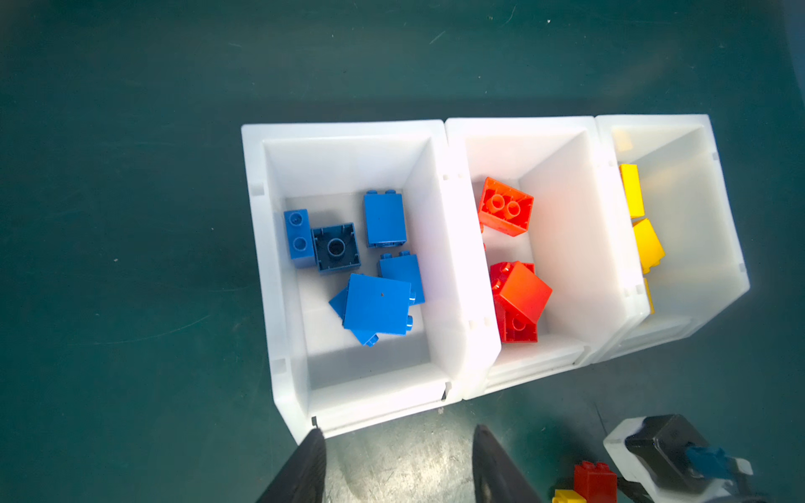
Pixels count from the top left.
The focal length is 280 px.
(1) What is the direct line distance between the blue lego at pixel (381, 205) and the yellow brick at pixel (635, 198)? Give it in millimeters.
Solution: about 244 mm
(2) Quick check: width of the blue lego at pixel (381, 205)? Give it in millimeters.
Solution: about 31 mm
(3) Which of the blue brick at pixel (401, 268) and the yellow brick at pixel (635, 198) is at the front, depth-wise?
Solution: the blue brick
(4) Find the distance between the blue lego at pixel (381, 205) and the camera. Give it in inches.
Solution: about 9.1 in
